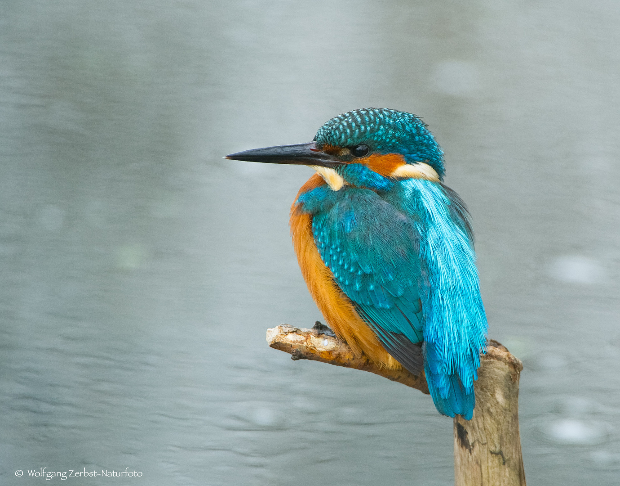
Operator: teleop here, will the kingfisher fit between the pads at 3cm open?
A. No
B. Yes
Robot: A. No
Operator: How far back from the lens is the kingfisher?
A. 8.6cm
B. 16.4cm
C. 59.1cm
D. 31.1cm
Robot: D. 31.1cm
